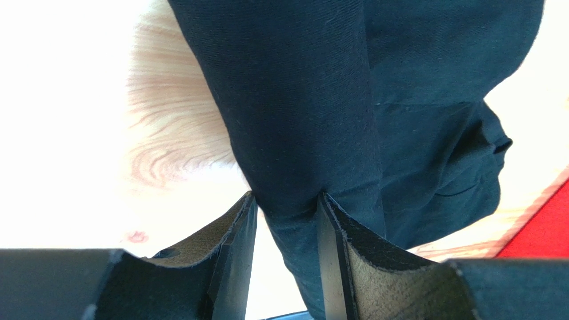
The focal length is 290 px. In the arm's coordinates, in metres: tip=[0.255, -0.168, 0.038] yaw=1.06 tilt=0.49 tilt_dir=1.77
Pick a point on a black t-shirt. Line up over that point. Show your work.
Black t-shirt: pixel (314, 100)
Going straight down, the gripper lands at: (284, 194)
Gap right in the image ~ 0.013 m
Gap up in the image ~ 0.051 m
Image right, in the arm's axes = (cos(yaw), sin(yaw)) = (cos(1.06), sin(1.06)) = (0.489, 0.872)
Image up, in the arm's axes = (-sin(yaw), cos(yaw)) = (-0.872, 0.489)
Move = gap right * image right + gap up * image up = 0.013 * (0.489, 0.872) + 0.051 * (-0.872, 0.489) = (-0.038, 0.036) m
New position = tip + move = (0.255, -0.168) + (-0.038, 0.036) = (0.217, -0.132) m
Length of the move = sqrt((-0.038)**2 + 0.036**2) = 0.052 m
Lined up before moving (within 0.02 m)? 0.052 >= 0.02, so no
